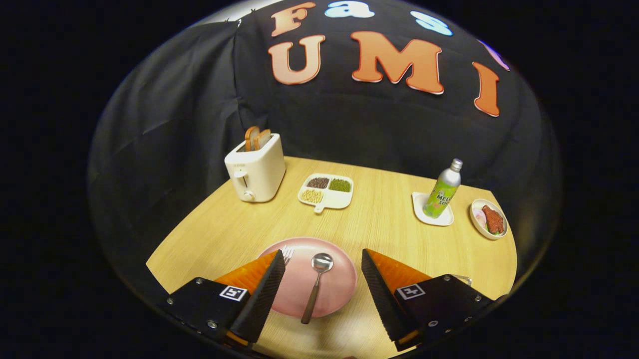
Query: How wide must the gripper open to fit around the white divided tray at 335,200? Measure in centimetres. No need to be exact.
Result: 17 cm.
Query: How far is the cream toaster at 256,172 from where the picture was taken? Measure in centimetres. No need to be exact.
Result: 39 cm.
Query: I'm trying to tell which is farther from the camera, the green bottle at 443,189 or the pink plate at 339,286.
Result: The green bottle.
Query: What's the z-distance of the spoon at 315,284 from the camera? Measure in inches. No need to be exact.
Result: 10 in.
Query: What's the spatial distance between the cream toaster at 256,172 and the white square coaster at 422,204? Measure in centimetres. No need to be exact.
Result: 50 cm.
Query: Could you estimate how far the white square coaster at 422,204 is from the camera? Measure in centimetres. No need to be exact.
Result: 45 cm.
